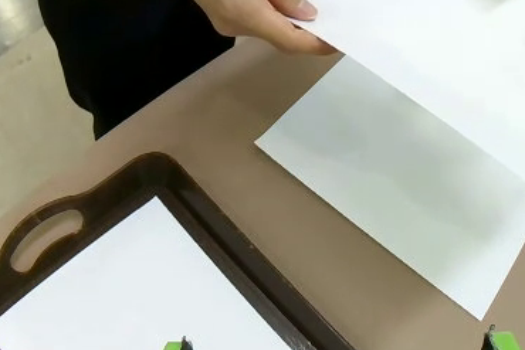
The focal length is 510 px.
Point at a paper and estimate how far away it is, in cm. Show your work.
Location: (437, 201)
Endpoints: (301, 98), (514, 260)
Apparent span = √((514 - 301)² + (260 - 98)²) = 268 px
Physical span ≈ 29.6 cm
Distance from the camera = focal length × physical span / apparent span = 510 × 29.6 / 268 = 56.3 cm
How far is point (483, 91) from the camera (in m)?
0.385
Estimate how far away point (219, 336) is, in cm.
43.8
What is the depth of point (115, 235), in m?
0.454
